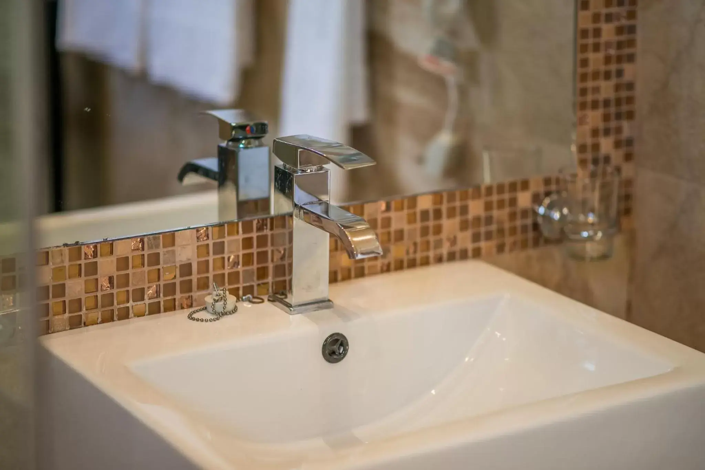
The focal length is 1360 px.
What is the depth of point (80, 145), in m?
1.25
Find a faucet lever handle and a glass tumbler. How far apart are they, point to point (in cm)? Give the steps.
Faucet lever handle: at (317, 153), depth ≈ 120.9 cm
Glass tumbler: at (590, 211), depth ≈ 149.9 cm
Offset across the image ≈ 29.7 cm
Depth offset = 149.9 - 120.9 = 29.0 cm
Total distance = √(offset across the image² + depth offset²) = √(29.7² + 29.0²) = 41.5 cm
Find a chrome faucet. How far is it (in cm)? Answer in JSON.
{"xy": [316, 217], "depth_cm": 123.8}
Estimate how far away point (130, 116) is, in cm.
127.1
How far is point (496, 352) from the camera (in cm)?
134.1
